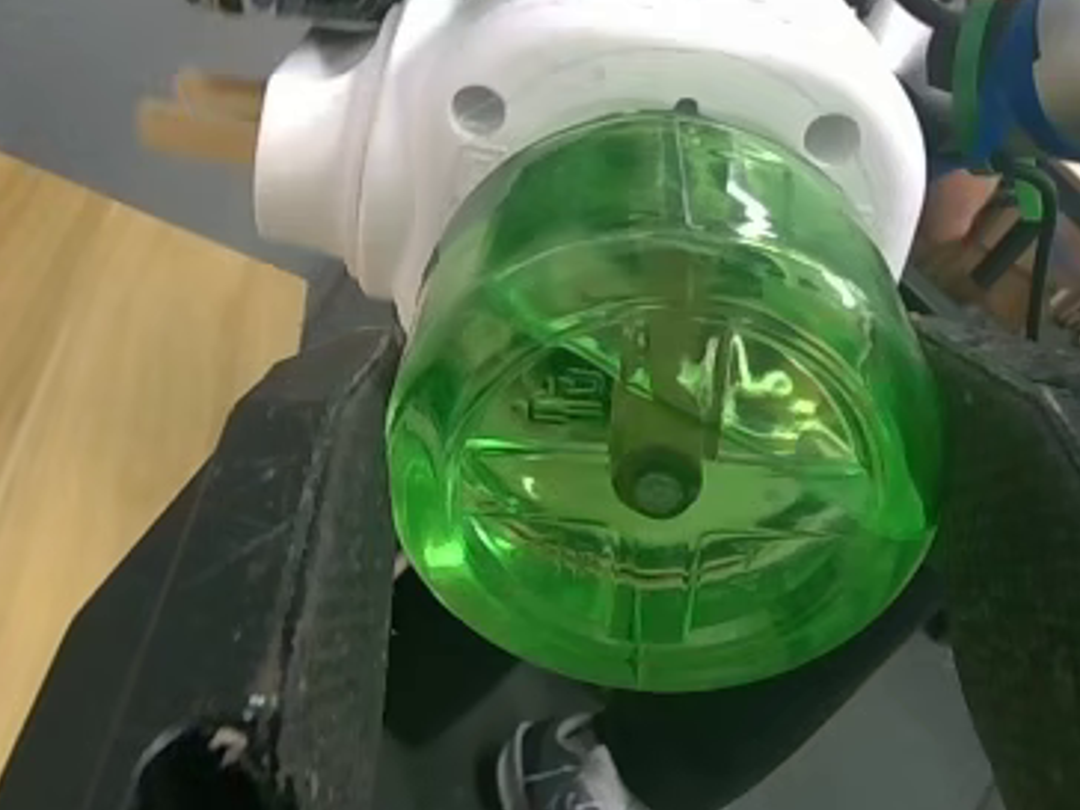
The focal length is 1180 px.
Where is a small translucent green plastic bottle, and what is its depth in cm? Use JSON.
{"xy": [666, 419], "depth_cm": 8.7}
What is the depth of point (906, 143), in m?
0.11
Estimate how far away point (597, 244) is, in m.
0.09
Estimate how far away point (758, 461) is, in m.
0.09
